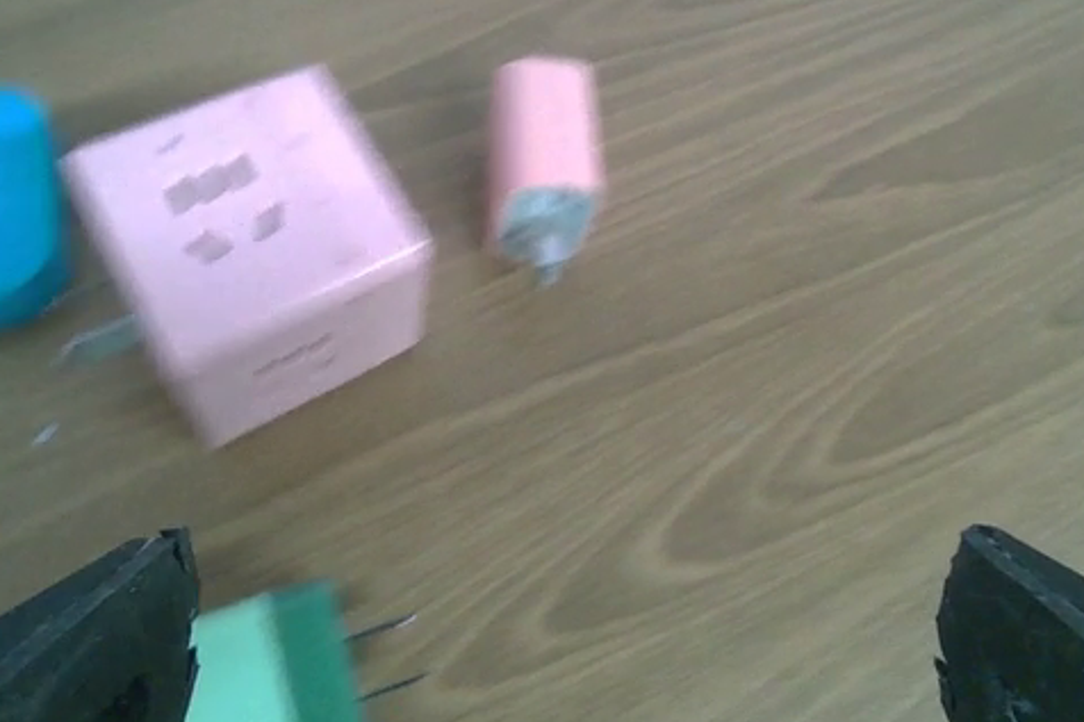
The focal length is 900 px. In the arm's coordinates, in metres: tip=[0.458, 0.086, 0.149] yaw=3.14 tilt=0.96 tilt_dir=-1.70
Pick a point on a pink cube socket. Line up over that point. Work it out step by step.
Pink cube socket: pixel (251, 224)
Where the gripper would land: (467, 682)
Error right in the image ≈ -0.054 m
Error up in the image ≈ 0.085 m
Image right, in the arm's axes = (cos(yaw), sin(yaw)) = (cos(3.14), sin(3.14)) = (-1.000, 0.002)
Image up, in the arm's axes = (-sin(yaw), cos(yaw)) = (-0.002, -1.000)
Move = error right × image right + error up × image up = -0.054 × (-1.000, 0.002) + 0.085 × (-0.002, -1.000) = (0.054, -0.085) m
Target = tip + move = (0.458, 0.086) + (0.054, -0.085) = (0.512, 0.001) m
Distance to move = √(0.054² + (-0.085)²) = 0.101 m
Lined up to begin with (within 0.02 m)? 0.101 ≥ 0.02, so no
